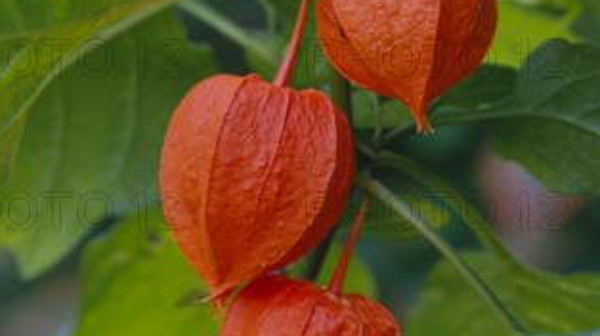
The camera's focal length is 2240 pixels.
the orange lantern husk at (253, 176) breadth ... 4.8 cm
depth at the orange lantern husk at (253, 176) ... 50.3 cm
